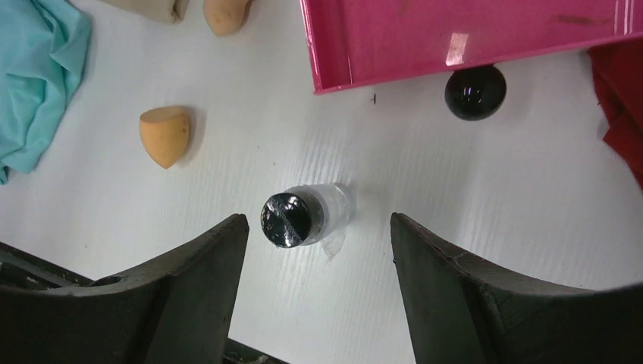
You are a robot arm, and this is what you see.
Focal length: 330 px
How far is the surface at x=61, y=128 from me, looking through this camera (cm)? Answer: About 36 cm.
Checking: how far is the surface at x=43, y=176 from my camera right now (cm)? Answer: About 37 cm.
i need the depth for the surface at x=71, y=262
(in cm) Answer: About 35 cm.
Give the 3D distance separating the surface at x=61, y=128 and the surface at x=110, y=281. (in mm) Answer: About 377 mm.
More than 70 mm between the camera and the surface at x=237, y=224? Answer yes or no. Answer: Yes.
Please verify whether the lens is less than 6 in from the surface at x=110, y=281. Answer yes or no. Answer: Yes.
